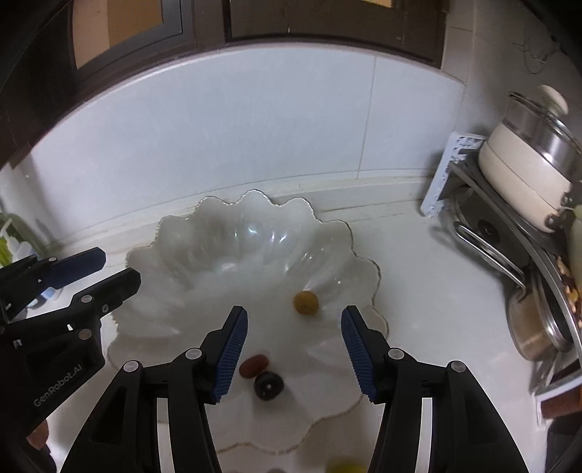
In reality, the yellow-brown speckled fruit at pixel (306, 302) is 27 mm wide.
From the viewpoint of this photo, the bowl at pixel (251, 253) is 289 mm away.
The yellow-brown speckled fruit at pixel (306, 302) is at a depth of 233 mm.
